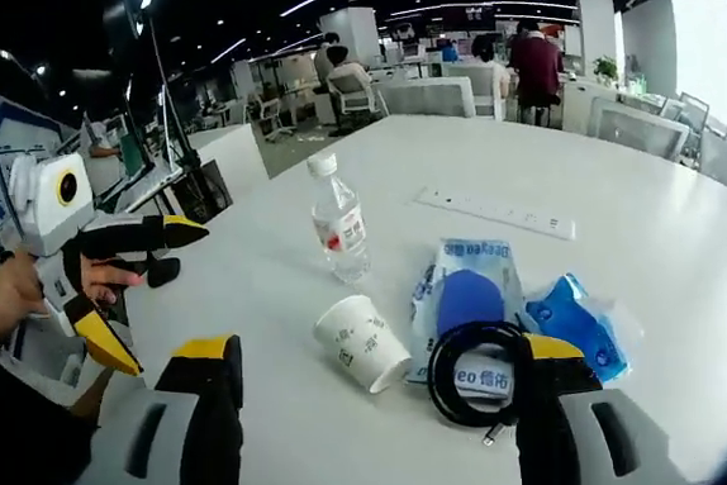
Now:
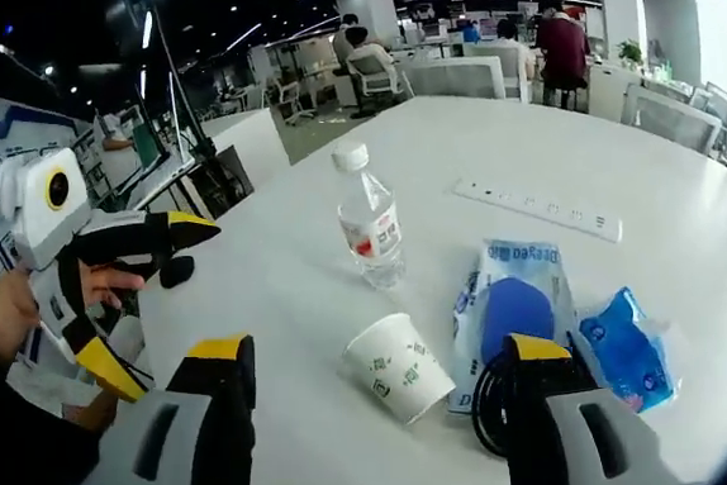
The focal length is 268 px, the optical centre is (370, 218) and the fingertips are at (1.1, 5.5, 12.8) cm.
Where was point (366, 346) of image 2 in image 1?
[332, 320]
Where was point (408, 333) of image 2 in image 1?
[369, 310]
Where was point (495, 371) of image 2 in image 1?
[448, 346]
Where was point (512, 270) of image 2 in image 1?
[466, 263]
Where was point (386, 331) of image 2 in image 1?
[350, 308]
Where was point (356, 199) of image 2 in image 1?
[327, 200]
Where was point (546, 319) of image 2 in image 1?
[497, 305]
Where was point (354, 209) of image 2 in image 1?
[324, 209]
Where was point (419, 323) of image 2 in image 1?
[380, 306]
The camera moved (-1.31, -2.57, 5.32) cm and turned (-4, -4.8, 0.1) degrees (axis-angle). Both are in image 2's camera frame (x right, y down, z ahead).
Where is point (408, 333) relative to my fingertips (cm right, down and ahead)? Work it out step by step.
Match in image 1: (369, 310)
Lens distortion: too large to triangulate
Estimated depth ≈ 23.3 cm
Right of the camera ≈ 3.5 cm
Down from the camera ≈ 10.8 cm
Offset = (right, down, depth) − fingertips = (3.5, 10.8, 23.3) − (1.1, 5.5, 12.8) = (2.4, 5.3, 10.5) cm
Between the fingers? no
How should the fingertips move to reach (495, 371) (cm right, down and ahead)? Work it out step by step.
Match in image 1: (448, 346)
Lens distortion: too large to triangulate
Estimated depth ≈ 20.5 cm
Right of the camera ≈ 12.0 cm
Down from the camera ≈ 14.7 cm
Offset = (right, down, depth) − fingertips = (12.0, 14.7, 20.5) − (1.1, 5.5, 12.8) = (10.9, 9.2, 7.7) cm
Between the fingers? no
